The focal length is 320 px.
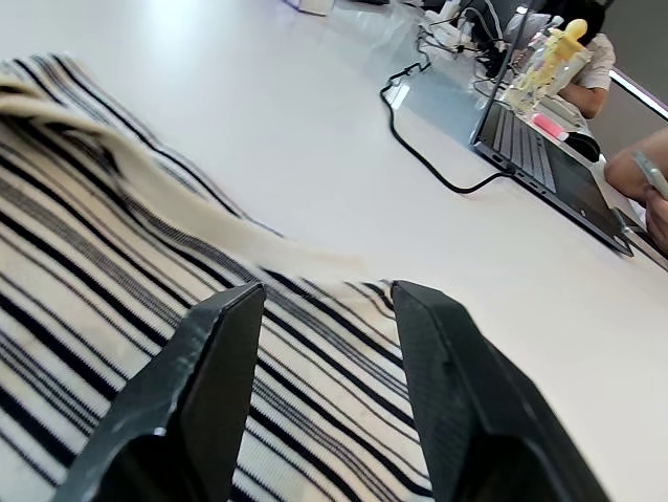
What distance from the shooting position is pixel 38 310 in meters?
0.109

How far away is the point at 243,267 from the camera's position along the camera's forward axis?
0.520 feet

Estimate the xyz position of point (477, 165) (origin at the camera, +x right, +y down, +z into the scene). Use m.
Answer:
(0.185, -0.109, 0.418)

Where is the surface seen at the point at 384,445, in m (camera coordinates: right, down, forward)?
(0.022, 0.083, 0.131)

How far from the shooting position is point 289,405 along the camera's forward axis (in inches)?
4.92

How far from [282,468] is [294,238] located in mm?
114

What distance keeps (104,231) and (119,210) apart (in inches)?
0.54

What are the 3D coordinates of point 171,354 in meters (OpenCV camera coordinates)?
(-0.032, 0.021, 0.062)

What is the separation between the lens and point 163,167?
176 mm

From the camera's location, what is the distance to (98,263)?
0.426ft

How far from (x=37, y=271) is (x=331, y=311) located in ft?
0.396

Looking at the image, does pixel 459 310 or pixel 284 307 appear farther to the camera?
pixel 284 307

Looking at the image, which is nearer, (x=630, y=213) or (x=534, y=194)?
(x=534, y=194)

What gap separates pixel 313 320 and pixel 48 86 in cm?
19.2

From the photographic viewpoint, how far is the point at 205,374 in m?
0.059

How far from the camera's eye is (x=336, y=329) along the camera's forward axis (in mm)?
157

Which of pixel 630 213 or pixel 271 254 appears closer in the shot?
pixel 271 254

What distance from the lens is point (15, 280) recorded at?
112mm

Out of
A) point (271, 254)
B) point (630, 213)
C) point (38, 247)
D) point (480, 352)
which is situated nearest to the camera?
point (480, 352)

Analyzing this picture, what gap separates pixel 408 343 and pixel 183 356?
0.055m

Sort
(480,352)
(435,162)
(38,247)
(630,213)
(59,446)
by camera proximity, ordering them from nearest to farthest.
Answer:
1. (480,352)
2. (59,446)
3. (38,247)
4. (435,162)
5. (630,213)

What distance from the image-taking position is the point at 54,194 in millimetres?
139

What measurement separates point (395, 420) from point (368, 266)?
88mm
